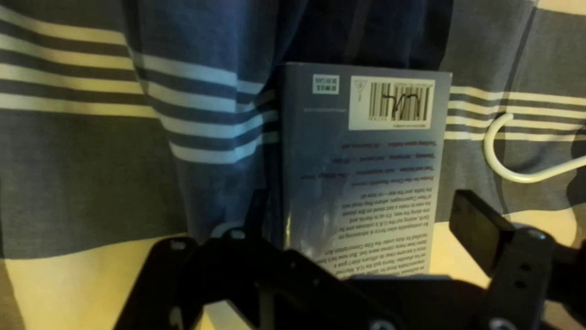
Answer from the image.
Depth reading at the spot at x=37, y=266?
About 0.147 m
Depth reading at the spot at x=52, y=211?
About 0.145 m
Depth reading at the spot at x=293, y=125?
About 0.172 m
Depth reading at the spot at x=416, y=282?
About 0.094 m
